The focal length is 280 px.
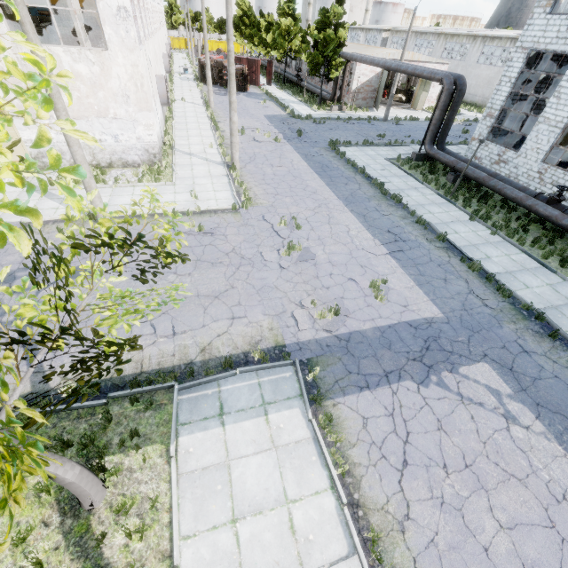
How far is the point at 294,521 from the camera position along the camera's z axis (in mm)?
5297

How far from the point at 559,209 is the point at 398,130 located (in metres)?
18.4

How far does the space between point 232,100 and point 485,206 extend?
49.8 feet

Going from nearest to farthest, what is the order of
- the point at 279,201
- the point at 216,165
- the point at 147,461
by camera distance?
the point at 147,461 → the point at 279,201 → the point at 216,165

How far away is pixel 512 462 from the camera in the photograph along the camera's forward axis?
6.33m

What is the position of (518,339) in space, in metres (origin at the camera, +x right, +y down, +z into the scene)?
(7.47, 1.77, 9.04)

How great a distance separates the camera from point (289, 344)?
8.23 m

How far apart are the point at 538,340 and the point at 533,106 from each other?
21.6 m

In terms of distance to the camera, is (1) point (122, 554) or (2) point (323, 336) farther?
(2) point (323, 336)

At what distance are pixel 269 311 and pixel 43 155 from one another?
15.9 m

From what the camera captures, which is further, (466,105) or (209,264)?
(466,105)

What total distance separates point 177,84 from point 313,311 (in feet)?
141

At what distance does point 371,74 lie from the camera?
3359 centimetres

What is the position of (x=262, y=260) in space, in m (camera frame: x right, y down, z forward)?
(-0.85, -0.92, 11.09)

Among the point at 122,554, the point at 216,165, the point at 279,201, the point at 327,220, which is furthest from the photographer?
the point at 216,165

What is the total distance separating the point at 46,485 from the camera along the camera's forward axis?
17.3 ft

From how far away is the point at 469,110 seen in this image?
39281mm

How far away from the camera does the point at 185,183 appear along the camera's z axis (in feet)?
51.6

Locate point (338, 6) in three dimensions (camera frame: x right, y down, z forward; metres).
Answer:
(5.25, -26.67, 27.31)

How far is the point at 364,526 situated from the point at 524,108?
28324 mm

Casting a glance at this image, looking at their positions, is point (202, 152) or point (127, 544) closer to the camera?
point (127, 544)

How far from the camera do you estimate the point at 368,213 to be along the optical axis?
1467 cm

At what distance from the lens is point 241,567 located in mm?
4801
